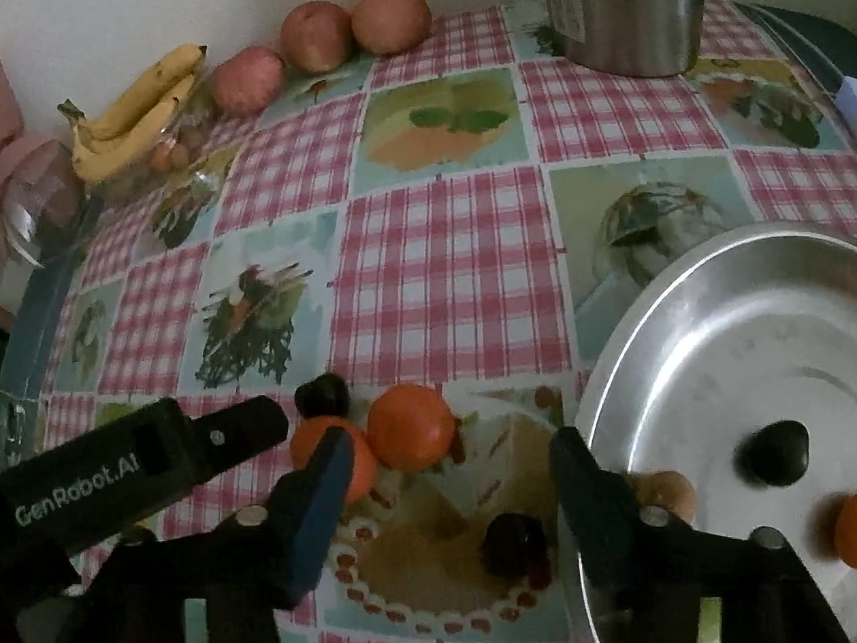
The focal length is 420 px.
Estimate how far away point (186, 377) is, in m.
0.238
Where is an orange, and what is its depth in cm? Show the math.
Pixel: (410, 424)
Edge pixels: (390, 387), (429, 466)
Apparent size = √((429 - 390)² + (466 - 387)²) = 88 px
Actual size ≈ 3.5 cm
Depth = focal length × actual size / apparent size = 420 × 3.5 / 88 = 16.7 cm
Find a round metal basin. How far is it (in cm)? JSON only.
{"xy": [765, 325], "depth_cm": 15.6}
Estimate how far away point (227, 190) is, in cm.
30.3
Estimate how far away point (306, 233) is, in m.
0.255
